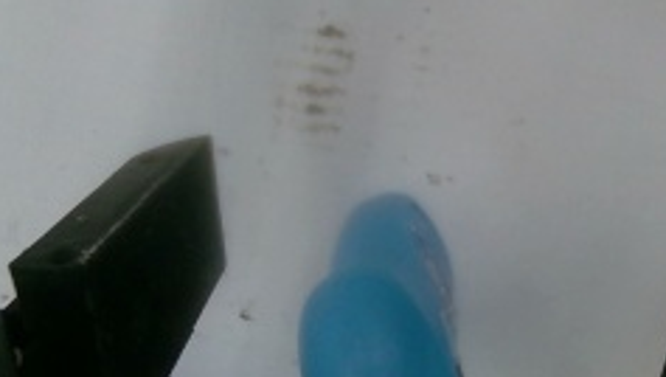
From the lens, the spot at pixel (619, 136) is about thirty-three centimetres away.
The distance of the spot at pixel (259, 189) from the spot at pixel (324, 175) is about four centimetres.
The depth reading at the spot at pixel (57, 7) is thirty-seven centimetres.
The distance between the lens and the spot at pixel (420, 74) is thirty-four centimetres.
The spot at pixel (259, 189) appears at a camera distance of thirty-seven centimetres.
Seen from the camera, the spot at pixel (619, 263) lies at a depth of thirty-five centimetres.
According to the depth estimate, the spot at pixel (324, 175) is thirty-seven centimetres from the camera.
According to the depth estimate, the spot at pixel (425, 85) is thirty-five centimetres from the camera.
